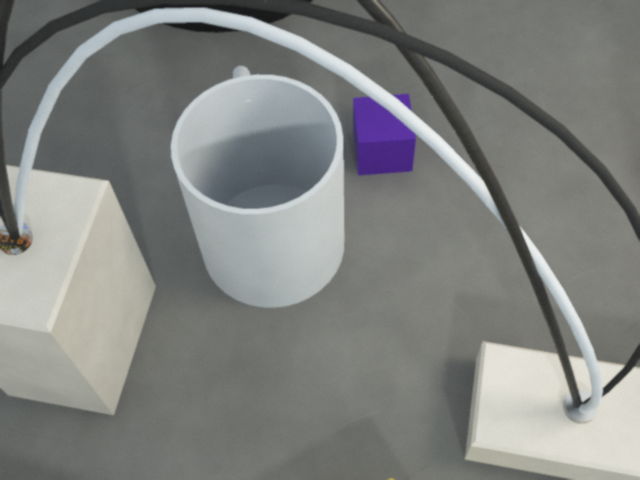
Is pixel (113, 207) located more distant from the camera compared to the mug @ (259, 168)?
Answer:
No.
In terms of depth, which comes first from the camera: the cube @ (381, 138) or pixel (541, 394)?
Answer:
Pixel (541, 394).
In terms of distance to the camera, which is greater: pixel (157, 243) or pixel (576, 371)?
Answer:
Pixel (157, 243).
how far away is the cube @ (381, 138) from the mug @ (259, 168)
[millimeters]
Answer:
Roughly 80 mm.
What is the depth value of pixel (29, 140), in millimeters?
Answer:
Roughly 358 mm.
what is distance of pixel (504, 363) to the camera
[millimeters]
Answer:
Roughly 463 mm.
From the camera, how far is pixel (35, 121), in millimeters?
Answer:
Roughly 350 mm.
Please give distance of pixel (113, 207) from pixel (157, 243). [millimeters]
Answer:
Roughly 110 mm.
